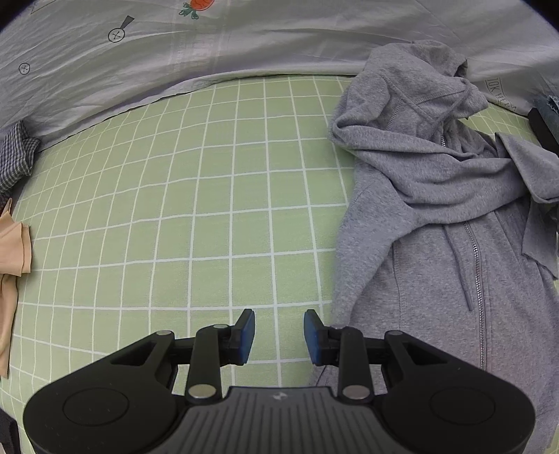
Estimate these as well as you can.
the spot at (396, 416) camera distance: 47 mm.
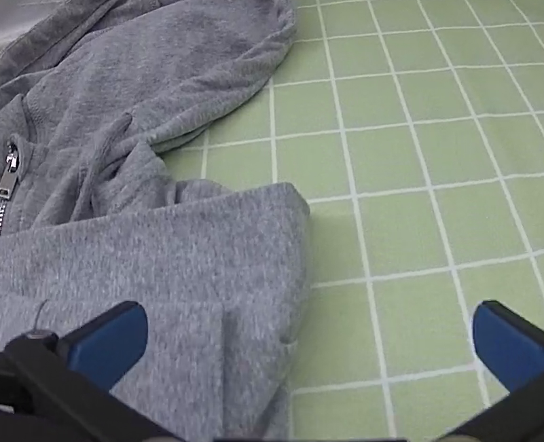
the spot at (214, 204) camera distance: 211 mm.
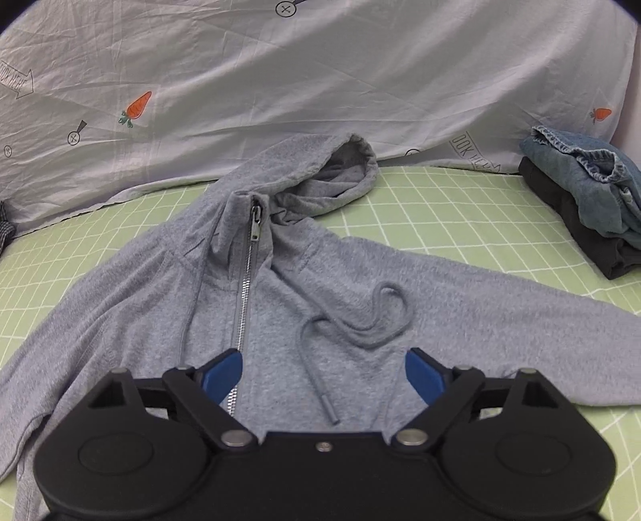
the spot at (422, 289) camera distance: 236 mm.
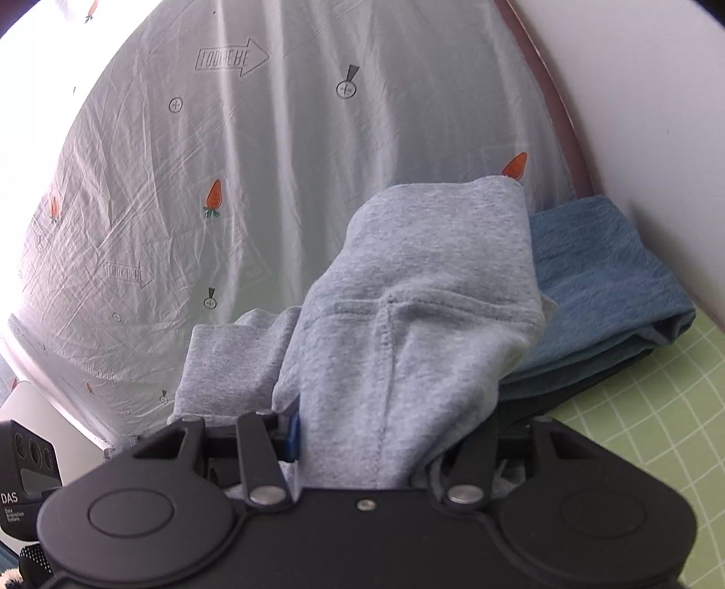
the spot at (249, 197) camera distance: 510 mm.
